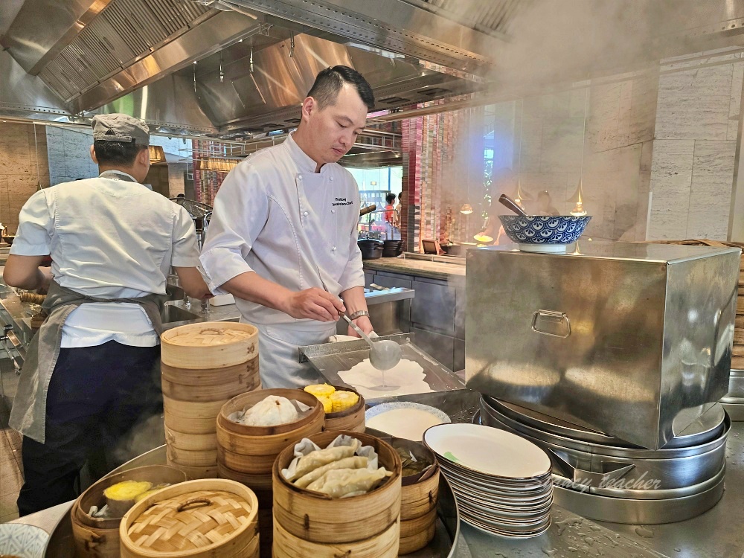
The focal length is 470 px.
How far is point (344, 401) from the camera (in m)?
0.929
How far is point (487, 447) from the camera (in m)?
0.978
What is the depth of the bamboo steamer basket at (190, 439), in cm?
78.1
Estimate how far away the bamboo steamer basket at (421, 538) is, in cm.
72.5
